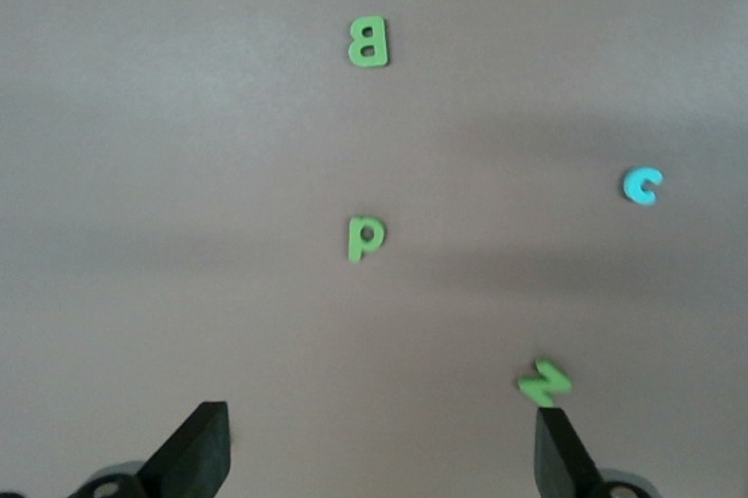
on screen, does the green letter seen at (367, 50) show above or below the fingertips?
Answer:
above
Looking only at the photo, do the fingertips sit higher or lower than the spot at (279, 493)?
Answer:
higher
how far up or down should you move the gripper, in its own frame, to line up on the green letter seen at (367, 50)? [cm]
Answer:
up by 17.0 centimetres
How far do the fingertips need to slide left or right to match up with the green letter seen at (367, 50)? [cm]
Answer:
left by 2.3 centimetres
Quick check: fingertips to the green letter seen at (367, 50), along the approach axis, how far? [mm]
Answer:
204 millimetres
